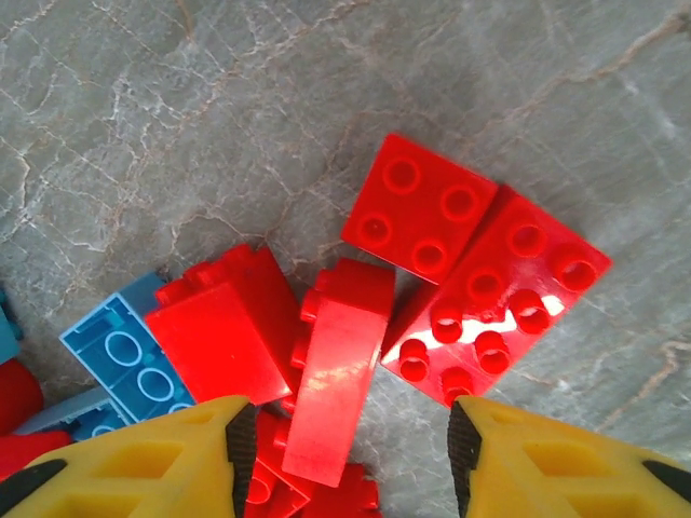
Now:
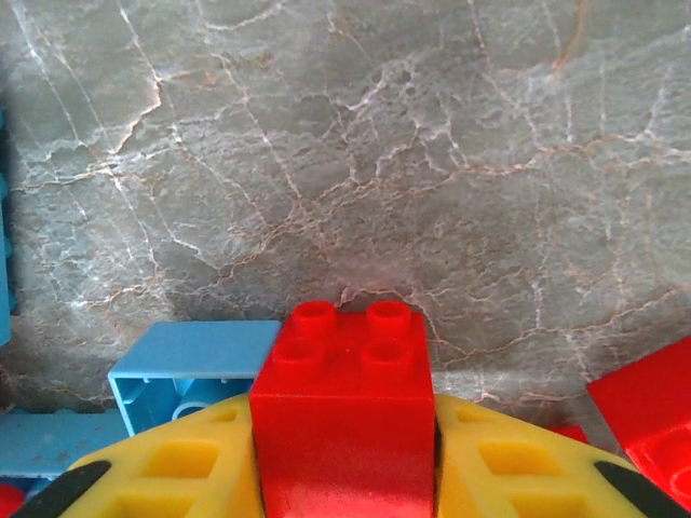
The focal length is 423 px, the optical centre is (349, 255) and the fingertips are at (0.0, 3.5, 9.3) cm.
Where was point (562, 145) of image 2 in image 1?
[221, 76]
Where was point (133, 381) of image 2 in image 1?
[75, 336]
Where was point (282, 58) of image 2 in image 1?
[67, 111]
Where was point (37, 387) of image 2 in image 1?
[56, 388]
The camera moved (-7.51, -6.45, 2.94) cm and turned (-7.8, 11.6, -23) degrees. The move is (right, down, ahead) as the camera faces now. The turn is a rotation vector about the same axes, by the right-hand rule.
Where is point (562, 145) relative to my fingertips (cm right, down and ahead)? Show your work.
In image 1: (221, 76)
Lens distortion: small
Corrected for the turn = (221, 76) rotated by (7.8, -11.6, 23) degrees = (216, -73)
Parallax in x = 216 - 562 = -346 px
Pixels from centre = 216 - 349 = -133 px
Depth = (focal length · move right - pixels from centre · move ahead) / parallax = (423 · (-7.51) - (-133) · 2.94) / (-346) = (-3176.73 - (-391.02)) / (-346) = -2785.71 / (-346) = 8.1 cm
Right of the camera = (x - centre x) · depth / focal length = (562 - 349) · 8.1 / 423 = 4.1 cm
Down from the camera = (y - centre y) · depth / focal length = (145 - 255) · 8.1 / 423 = -2.1 cm
From the fingertips = (right, down, depth) - fingertips = (4.1, -2.1, 8.1) - (0.0, 3.5, 9.3) = (4.1, -5.6, -1.2) cm
Between the fingers? no
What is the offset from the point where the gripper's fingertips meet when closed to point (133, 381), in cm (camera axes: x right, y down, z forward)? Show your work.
In image 1: (75, 336)
Lens distortion: small
Corrected for the turn = (75, 336) rotated by (7.8, -11.6, 23) degrees = (-66, 136)
Parallax in y = 136 - 381 = -245 px
Pixels from centre = 136 - 255 = -119 px
Depth = (focal length · move down - pixels from centre · move ahead) / parallax = (423 · (-6.45) - (-119) · 2.94) / (-245) = (-2728.35 - (-349.86)) / (-245) = -2378.49 / (-245) = 9.7 cm
Right of the camera = (x - centre x) · depth / focal length = (133 - 349) · 9.7 / 423 = -5.0 cm
Down from the camera = (y - centre y) · depth / focal length = (381 - 255) · 9.7 / 423 = 2.9 cm
From the fingertips = (right, down, depth) - fingertips = (-5.0, 2.9, 9.7) - (0.0, 3.5, 9.3) = (-5.0, -0.6, 0.4) cm
Between the fingers? no
